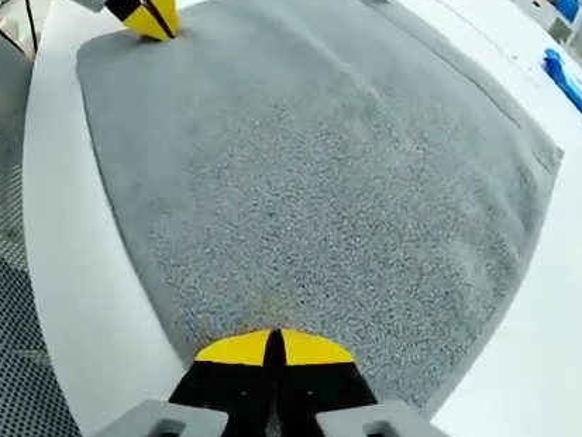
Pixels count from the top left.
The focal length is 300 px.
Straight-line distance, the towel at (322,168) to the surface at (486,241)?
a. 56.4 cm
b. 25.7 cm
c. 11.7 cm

c.

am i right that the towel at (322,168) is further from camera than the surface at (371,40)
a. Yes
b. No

b.

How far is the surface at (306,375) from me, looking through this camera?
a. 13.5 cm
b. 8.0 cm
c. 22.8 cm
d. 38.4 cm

b.

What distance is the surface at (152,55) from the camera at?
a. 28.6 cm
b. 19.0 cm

b.

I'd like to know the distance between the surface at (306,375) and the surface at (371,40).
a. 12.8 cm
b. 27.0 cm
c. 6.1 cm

b.

